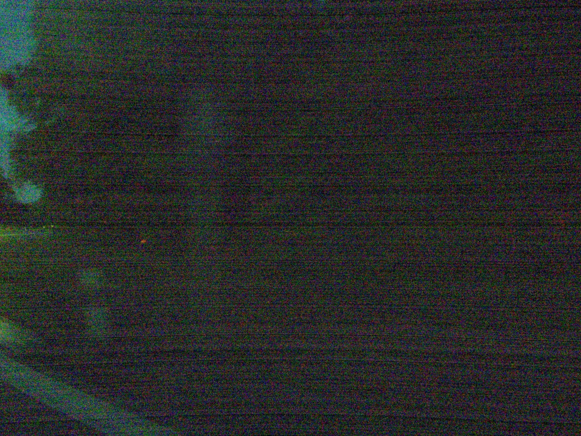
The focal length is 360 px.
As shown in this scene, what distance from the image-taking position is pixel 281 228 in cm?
738

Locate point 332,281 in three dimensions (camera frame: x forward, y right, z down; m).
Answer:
(6.33, 0.74, 1.08)

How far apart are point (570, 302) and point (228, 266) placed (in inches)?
236

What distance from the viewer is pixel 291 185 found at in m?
6.61

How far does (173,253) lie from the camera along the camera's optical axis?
32.7 ft

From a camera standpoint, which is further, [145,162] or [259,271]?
[145,162]

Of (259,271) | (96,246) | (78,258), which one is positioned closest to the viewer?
(259,271)

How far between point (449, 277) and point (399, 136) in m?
2.38

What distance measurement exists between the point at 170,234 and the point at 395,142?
23.0 ft

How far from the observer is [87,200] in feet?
41.5

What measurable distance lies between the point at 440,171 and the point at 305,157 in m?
2.38

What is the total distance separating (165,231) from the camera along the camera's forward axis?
9.69m

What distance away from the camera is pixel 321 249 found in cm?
667

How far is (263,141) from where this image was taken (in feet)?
27.1

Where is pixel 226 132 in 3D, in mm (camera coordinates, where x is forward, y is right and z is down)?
(4458, -803, -1025)

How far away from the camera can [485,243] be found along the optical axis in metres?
5.48

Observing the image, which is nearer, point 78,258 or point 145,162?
point 145,162

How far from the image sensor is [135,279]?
27.8 ft

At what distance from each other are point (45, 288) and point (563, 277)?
435 inches

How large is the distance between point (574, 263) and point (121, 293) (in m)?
8.32

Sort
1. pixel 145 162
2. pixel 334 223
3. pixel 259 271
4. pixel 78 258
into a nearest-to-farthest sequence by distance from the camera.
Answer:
pixel 334 223
pixel 259 271
pixel 145 162
pixel 78 258

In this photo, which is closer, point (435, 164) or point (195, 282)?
point (435, 164)

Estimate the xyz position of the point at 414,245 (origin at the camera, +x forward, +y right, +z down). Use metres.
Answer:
(5.86, 2.01, 0.42)
